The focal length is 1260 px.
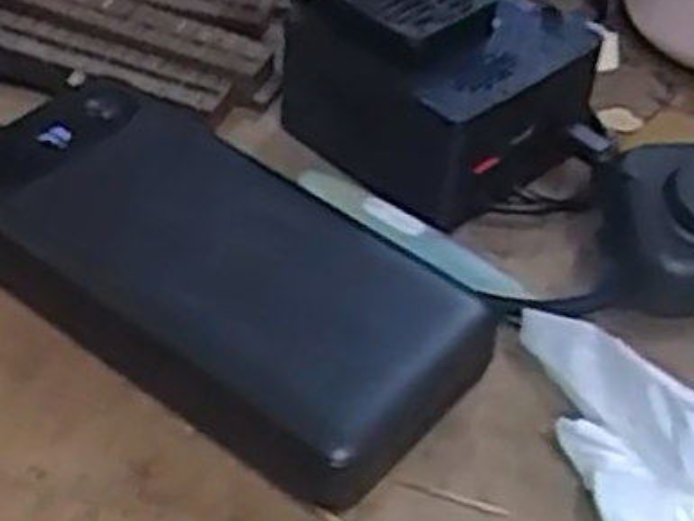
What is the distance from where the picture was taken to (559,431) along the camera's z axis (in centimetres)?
32.6

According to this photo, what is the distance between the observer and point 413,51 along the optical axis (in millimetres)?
371

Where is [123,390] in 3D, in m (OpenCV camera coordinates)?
(-0.060, 0.035, 0.343)

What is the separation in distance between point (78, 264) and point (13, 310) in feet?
0.122

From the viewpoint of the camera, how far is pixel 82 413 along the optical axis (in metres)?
0.334

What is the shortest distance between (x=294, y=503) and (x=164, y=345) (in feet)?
0.173

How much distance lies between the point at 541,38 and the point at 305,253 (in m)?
0.103

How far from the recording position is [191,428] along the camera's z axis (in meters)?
0.335

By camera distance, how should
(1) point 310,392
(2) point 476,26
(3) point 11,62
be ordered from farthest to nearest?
(3) point 11,62 → (2) point 476,26 → (1) point 310,392

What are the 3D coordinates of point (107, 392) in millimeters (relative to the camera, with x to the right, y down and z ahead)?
(-65, 36, 342)

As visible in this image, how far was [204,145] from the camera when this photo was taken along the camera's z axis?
0.384m

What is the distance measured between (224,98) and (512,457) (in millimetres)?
162

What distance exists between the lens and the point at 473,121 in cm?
36.1

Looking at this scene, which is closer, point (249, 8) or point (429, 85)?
point (429, 85)

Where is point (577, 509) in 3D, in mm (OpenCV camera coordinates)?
(60, 64, 321)

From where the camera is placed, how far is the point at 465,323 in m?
0.334

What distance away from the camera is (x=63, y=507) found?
0.315 metres

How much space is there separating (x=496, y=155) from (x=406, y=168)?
0.028 m

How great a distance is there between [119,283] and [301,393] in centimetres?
5.9

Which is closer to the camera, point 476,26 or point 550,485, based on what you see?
point 550,485

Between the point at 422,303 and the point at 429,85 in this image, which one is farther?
the point at 429,85

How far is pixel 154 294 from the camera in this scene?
1.085ft

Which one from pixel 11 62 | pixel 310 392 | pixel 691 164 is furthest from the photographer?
pixel 11 62
